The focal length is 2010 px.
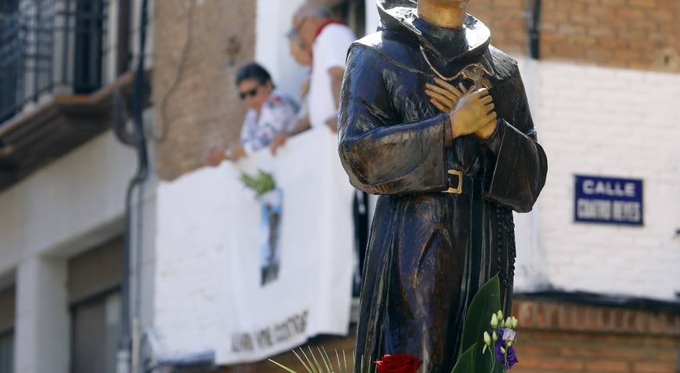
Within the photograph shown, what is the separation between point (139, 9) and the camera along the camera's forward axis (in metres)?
16.2

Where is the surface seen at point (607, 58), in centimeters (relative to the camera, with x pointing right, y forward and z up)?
(167, 1259, 80)

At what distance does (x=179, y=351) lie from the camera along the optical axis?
15.1 metres

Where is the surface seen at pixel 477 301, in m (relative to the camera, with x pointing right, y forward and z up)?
(0.37, 5.46, -0.31)

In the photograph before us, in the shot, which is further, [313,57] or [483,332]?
[313,57]

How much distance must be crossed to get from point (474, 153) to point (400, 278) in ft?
1.36

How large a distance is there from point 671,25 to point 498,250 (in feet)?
24.1

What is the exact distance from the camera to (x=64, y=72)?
55.6 feet

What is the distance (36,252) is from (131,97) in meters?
2.51

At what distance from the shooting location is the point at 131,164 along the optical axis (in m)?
16.2

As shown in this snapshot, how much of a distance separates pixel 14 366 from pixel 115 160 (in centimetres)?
301

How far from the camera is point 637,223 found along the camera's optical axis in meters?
12.5

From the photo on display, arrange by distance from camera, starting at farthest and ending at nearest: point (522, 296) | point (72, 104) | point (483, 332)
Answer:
point (72, 104)
point (522, 296)
point (483, 332)

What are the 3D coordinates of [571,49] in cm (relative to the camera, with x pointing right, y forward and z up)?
(144, 1252, 85)

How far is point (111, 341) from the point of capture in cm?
1693

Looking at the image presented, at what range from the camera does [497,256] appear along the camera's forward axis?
5.72 m

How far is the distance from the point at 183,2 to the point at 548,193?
14.4 ft

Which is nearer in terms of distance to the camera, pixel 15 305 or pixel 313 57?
pixel 313 57

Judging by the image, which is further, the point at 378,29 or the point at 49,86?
the point at 49,86

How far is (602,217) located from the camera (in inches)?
488

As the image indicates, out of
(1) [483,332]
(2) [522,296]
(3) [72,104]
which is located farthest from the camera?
(3) [72,104]

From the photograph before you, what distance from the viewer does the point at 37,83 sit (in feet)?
56.8

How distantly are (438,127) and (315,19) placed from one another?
756cm
